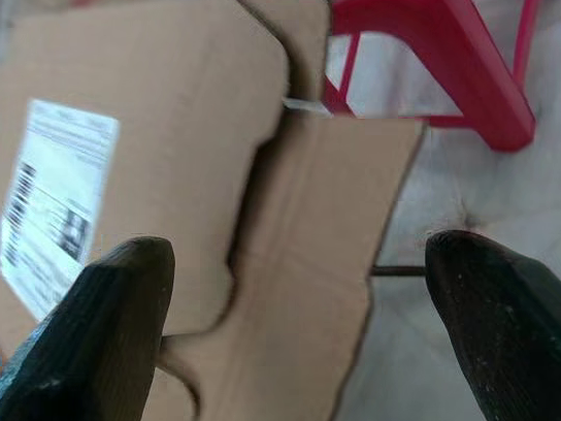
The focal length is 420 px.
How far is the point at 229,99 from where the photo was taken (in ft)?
0.409

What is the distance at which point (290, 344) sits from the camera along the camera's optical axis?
0.353ft

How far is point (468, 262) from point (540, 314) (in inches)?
0.75

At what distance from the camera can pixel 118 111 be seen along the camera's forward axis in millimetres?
160

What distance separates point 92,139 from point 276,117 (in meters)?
0.092

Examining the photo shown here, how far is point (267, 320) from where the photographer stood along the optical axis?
0.114 m

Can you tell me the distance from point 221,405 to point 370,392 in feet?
2.714

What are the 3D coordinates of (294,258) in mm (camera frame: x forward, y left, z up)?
(111, -4, -13)

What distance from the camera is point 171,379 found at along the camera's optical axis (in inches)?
5.04

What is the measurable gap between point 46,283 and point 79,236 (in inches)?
1.09

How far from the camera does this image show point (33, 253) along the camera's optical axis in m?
0.180

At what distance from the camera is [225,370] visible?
121 mm

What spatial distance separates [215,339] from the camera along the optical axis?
0.408ft

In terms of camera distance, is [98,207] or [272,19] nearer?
[272,19]

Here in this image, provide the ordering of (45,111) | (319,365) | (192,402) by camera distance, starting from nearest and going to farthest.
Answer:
(319,365)
(192,402)
(45,111)

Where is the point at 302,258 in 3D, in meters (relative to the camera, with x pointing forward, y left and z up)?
(0.110, -0.006, -0.012)

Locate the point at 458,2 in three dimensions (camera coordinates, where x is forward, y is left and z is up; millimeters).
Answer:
(479, -200, 234)

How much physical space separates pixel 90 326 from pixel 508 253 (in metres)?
0.071

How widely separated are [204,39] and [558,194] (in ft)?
2.624

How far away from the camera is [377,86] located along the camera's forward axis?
2.949ft

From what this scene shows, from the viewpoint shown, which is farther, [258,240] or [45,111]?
[45,111]

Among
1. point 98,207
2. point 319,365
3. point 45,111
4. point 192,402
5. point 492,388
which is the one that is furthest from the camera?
point 45,111

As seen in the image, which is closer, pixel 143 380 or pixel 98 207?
pixel 143 380
